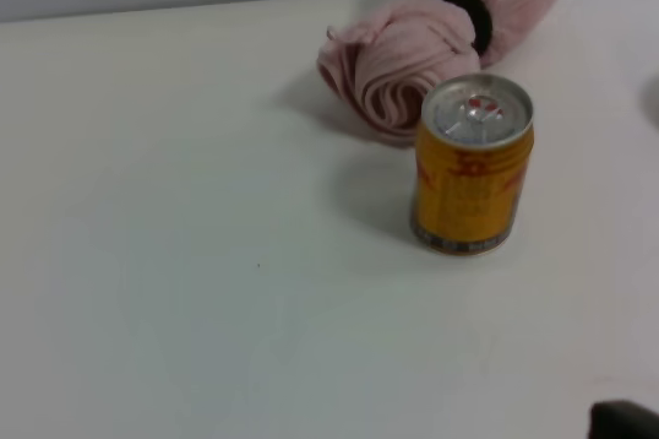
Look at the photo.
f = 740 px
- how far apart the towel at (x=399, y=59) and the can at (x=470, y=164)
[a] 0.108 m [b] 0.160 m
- [a] 0.108 m
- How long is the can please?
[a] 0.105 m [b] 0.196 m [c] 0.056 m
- [a] 0.105 m
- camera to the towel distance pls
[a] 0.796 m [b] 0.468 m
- [b] 0.468 m
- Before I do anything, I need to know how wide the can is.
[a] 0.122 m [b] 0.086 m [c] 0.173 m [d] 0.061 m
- [d] 0.061 m
